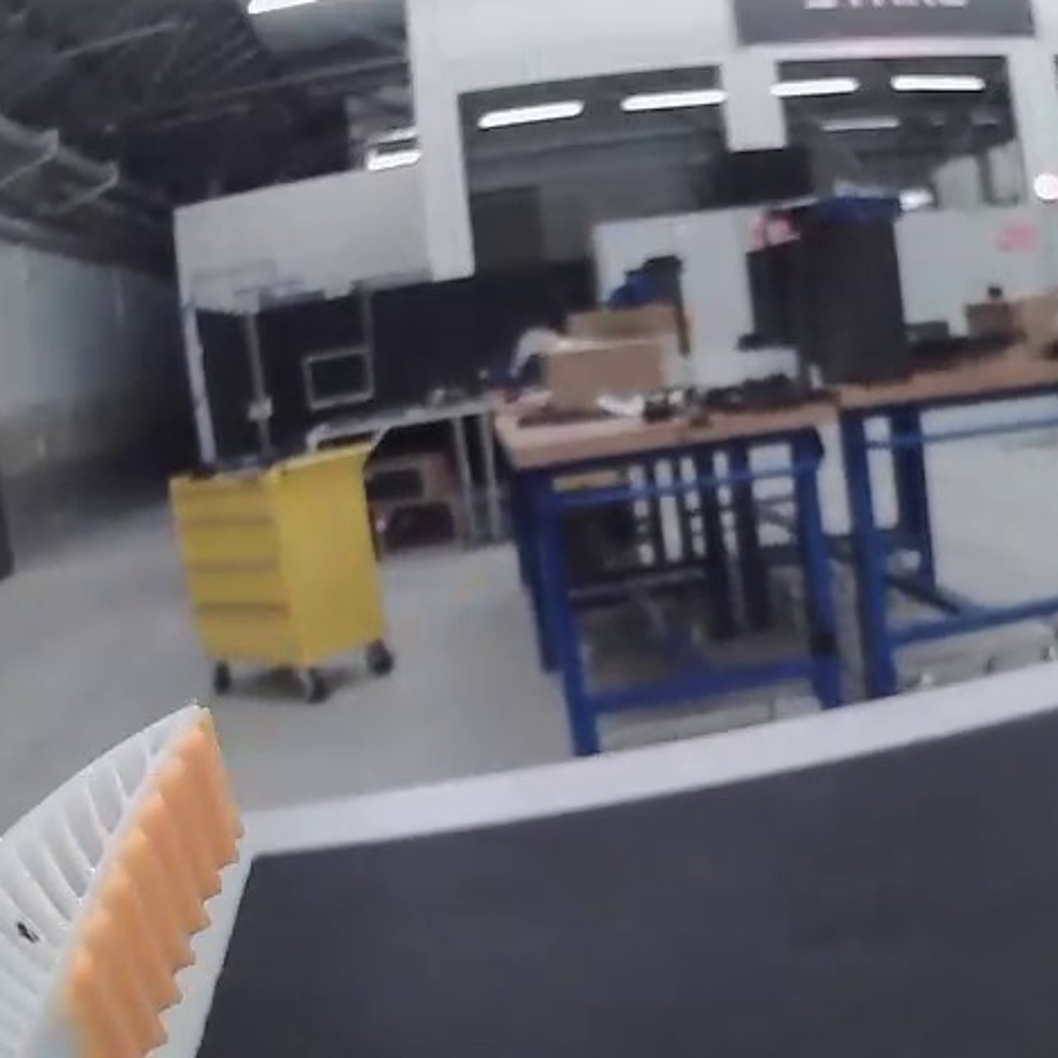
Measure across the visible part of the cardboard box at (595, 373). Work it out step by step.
Real size ≈ 36.2 cm
Edge pixels: (547, 375), (665, 371)
Apparent size = √((665 - 547)² + (375 - 371)²) = 118 px
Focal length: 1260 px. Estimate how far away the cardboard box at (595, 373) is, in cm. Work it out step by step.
Distance = focal length × real size / apparent size = 1260 × 36.2 / 118 = 386.5 cm
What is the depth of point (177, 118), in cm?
932.7
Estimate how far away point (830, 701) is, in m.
3.453
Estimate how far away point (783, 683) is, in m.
3.566
